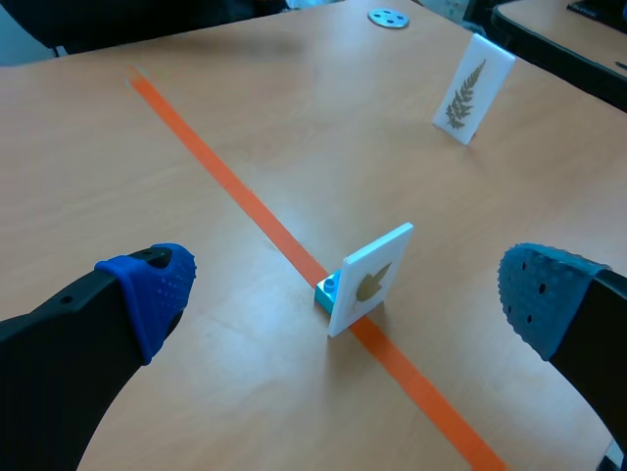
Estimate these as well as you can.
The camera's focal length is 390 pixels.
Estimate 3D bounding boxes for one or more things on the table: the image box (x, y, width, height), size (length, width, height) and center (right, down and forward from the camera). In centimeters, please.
white tile with leaf: [328, 223, 85, 114], [6.5, 1.7, 9.1], [3.9, 3.7, 28.0] cm

